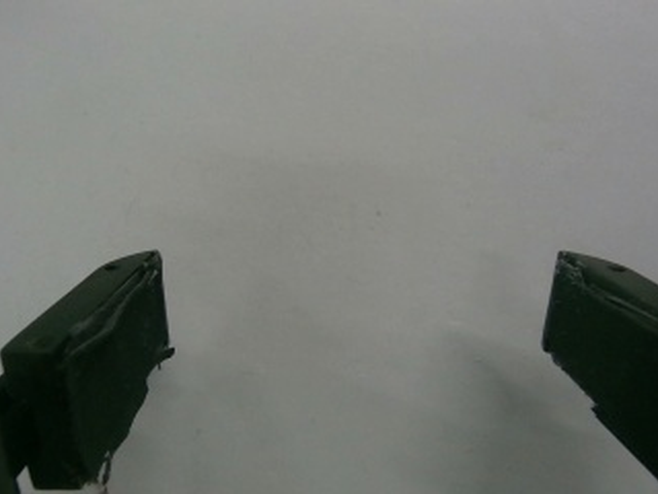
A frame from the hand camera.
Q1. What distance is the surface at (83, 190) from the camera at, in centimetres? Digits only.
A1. 14.2

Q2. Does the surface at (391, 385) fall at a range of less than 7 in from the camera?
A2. Yes

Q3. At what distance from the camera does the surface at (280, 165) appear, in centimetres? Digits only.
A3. 15.1

